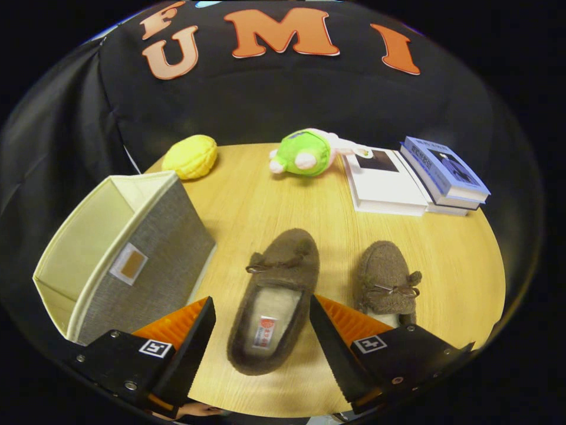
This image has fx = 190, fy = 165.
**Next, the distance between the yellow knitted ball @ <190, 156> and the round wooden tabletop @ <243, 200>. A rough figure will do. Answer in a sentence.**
It comes to 0.20 metres.

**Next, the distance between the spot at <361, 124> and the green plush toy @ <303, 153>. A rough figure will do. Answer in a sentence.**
It comes to 0.39 metres.

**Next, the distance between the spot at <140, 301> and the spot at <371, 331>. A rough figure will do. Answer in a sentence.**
It comes to 0.23 metres.

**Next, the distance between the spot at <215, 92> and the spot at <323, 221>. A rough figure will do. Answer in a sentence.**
It comes to 0.65 metres.

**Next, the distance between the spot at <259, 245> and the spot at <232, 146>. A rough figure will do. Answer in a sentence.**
It comes to 0.50 metres.

